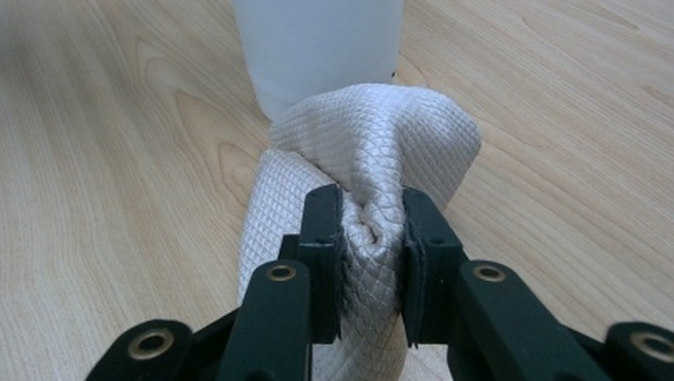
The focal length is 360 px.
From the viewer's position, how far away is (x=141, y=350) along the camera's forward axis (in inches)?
2.12

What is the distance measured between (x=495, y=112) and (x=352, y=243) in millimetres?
164

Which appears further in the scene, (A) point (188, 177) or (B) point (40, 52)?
(B) point (40, 52)

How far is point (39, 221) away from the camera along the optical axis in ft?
0.574

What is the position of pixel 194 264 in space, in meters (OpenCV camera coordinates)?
(-0.064, 0.033, 0.161)

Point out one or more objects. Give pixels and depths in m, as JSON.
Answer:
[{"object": "cloth", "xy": [373, 167], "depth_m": 0.093}, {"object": "bottle", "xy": [318, 42], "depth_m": 0.156}]

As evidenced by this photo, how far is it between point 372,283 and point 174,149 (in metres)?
0.159

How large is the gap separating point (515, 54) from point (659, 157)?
0.330 ft

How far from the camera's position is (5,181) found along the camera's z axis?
18.9 cm

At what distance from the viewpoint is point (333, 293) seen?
2.99 inches

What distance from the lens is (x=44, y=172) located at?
0.627ft

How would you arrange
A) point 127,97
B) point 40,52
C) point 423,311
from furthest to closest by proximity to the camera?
1. point 40,52
2. point 127,97
3. point 423,311

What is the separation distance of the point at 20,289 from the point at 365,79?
7.21 inches

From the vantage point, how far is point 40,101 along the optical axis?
8.76 inches

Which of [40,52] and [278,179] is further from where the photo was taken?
[40,52]

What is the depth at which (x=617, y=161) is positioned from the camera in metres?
0.188

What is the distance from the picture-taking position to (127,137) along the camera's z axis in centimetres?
20.4

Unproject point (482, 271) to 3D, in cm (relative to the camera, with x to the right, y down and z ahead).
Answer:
(2.8, 1.6, 7.0)
